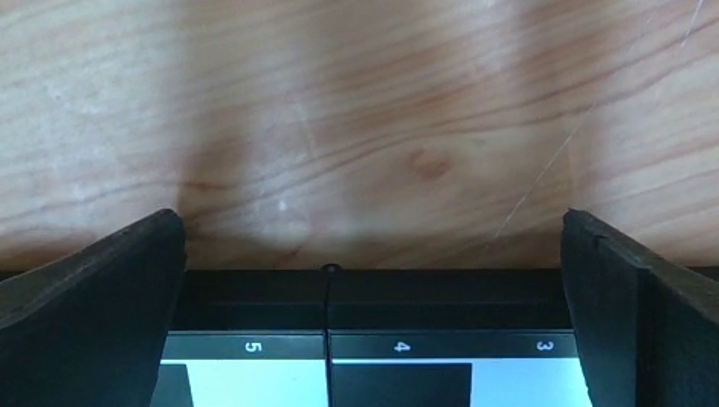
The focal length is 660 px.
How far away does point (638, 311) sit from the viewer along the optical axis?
0.332 feet

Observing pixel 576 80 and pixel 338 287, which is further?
pixel 338 287

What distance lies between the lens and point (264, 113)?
0.141m

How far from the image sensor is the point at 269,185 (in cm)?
15.0

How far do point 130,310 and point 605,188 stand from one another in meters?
0.102

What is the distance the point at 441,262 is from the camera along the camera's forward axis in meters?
0.157

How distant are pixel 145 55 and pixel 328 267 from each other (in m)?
0.063

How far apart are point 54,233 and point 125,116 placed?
0.037 metres

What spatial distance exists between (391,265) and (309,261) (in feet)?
0.064

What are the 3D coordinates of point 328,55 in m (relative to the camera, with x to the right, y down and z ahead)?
(-0.006, -0.031, 0.134)

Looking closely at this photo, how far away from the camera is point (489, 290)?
152 millimetres

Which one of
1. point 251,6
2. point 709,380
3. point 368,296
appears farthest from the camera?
point 368,296

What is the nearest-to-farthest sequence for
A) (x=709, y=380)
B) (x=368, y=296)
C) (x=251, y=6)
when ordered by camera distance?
(x=709, y=380)
(x=251, y=6)
(x=368, y=296)

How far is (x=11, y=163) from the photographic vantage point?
151mm

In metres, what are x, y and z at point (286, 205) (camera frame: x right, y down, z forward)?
(-0.016, 0.000, 0.152)

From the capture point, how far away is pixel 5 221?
0.519ft

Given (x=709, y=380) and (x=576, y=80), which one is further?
(x=576, y=80)

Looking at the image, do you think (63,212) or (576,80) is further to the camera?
(63,212)

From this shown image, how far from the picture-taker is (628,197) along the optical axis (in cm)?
14.6

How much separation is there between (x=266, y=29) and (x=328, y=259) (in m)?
0.057

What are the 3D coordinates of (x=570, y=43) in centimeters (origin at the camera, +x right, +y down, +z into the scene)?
(4.3, -3.3, 13.0)

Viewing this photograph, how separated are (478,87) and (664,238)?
59 mm

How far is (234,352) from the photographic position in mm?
154
